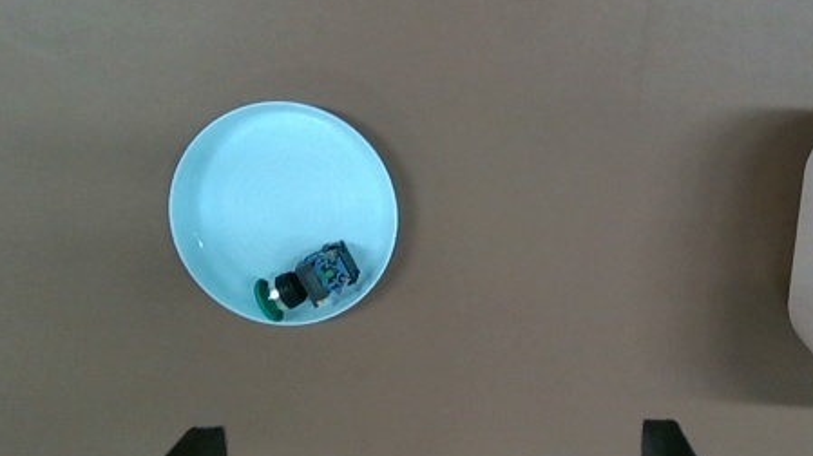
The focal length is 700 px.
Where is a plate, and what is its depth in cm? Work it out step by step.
Location: (279, 181)
Endpoints: (169, 213), (397, 213)
Apparent size = 397 - 169 = 228 px
Physical size: about 18.5 cm
Distance = focal length * physical size / apparent size = 700 * 18.5 / 228 = 56.8 cm
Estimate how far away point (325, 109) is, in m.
0.566
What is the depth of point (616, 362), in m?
0.599
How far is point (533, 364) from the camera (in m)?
0.600
